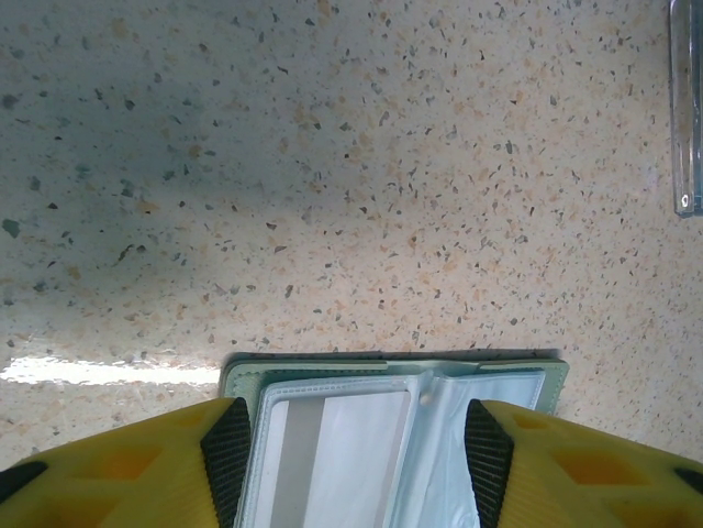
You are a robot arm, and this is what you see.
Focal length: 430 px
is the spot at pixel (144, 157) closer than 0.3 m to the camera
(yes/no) yes
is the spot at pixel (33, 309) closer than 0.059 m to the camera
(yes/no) no
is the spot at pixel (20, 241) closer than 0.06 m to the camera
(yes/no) no
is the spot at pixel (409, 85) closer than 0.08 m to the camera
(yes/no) no
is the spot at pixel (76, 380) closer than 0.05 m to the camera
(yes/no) no
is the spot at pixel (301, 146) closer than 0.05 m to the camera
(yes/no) no
